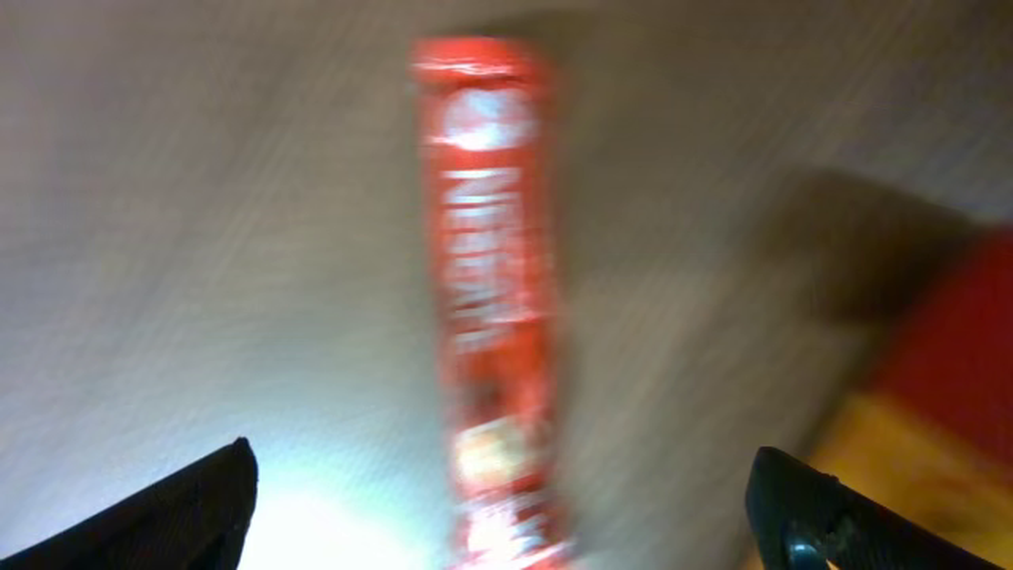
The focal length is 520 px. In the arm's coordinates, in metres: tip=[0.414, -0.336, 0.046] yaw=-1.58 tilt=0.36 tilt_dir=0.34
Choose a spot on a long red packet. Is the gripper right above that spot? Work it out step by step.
Long red packet: at (481, 301)
Going straight down, the gripper lands at: (524, 395)
Error right in the image ≈ -0.011 m
Error up in the image ≈ 0.026 m
Image right, in the arm's axes = (cos(yaw), sin(yaw)) = (cos(-1.58), sin(-1.58)) = (-0.009, -1.000)
Image up, in the arm's axes = (-sin(yaw), cos(yaw)) = (1.000, -0.009)
Move = error right * image right + error up * image up = -0.011 * (-0.009, -1.000) + 0.026 * (1.000, -0.009) = (0.026, 0.011) m
Target = tip + move = (0.414, -0.336) + (0.026, 0.011) = (0.440, -0.325) m
Length of the move = sqrt(0.026^2 + 0.011^2) = 0.028 m
Lined up (within 0.02 m)? 0.028 >= 0.02, so no
